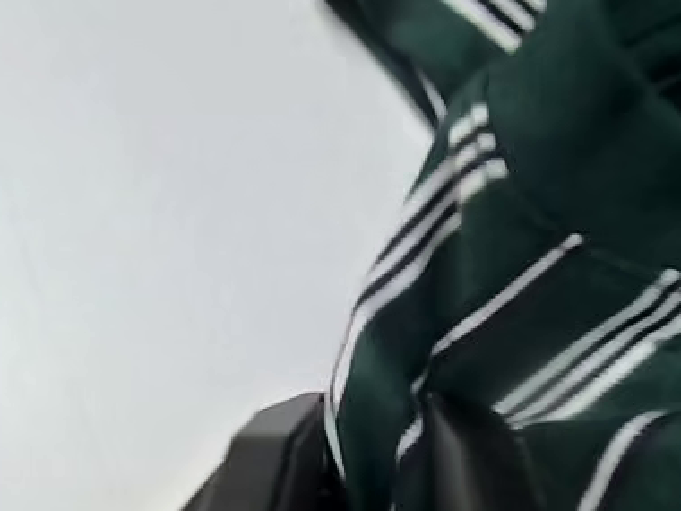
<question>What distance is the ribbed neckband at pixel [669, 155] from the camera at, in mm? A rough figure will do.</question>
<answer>Roughly 88 millimetres</answer>
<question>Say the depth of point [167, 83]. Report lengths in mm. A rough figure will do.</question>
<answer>Roughly 122 millimetres</answer>
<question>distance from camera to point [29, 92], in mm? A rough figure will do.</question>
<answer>Roughly 126 millimetres</answer>
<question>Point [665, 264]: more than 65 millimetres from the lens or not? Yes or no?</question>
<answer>Yes</answer>
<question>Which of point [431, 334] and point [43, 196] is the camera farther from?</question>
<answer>Point [43, 196]</answer>
